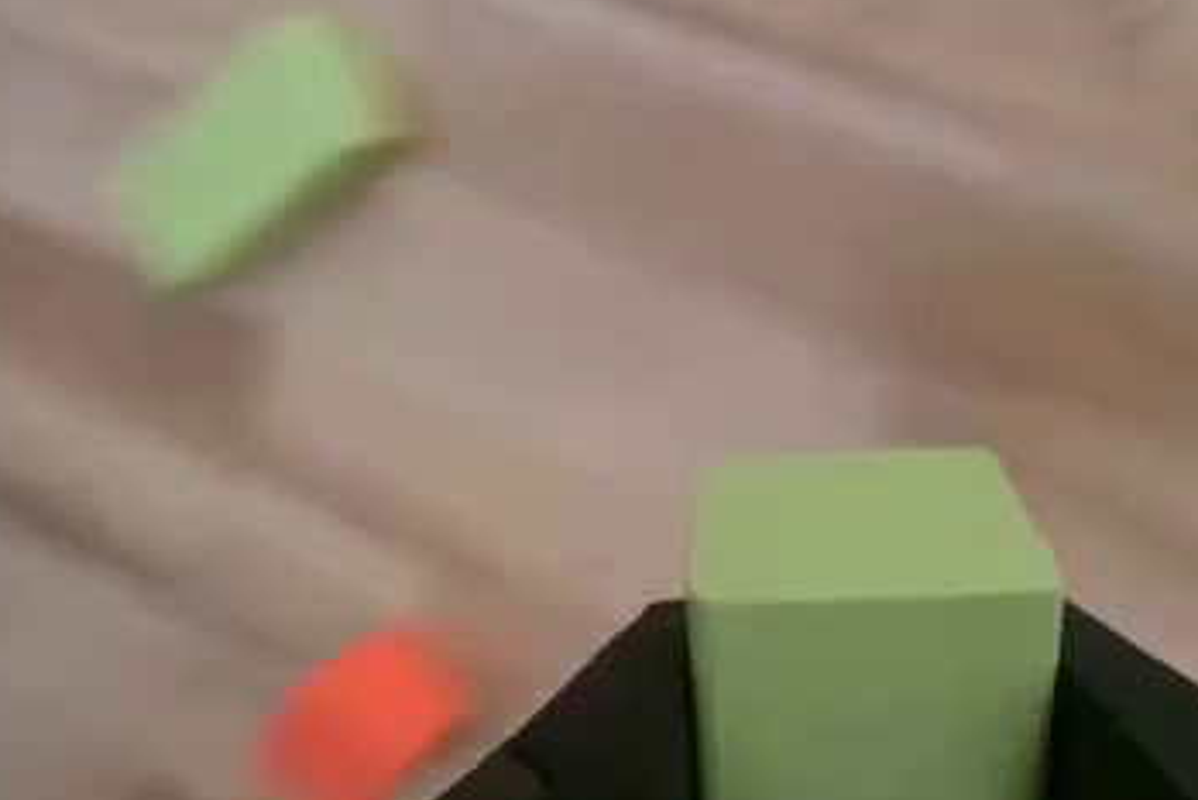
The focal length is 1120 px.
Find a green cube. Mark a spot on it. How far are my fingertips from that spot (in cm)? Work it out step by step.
Where the fingertips would meet: pixel (854, 646), depth ≈ 10.9 cm
Green cube: pixel (877, 664), depth ≈ 8.6 cm
Forward = object depth − fingertip depth = 8.6 − 10.9 = -2.3 cm
Right of the fingertips ≈ 0.0 cm
Down from the fingertips ≈ -0.2 cm
Total distance = √(forward² + right² + down²) = √((-2.3)² + 0.0² + (-0.2)²) = 2.3 cm
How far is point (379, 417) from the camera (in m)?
0.252
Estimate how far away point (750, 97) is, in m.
0.206
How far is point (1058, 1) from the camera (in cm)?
18.4
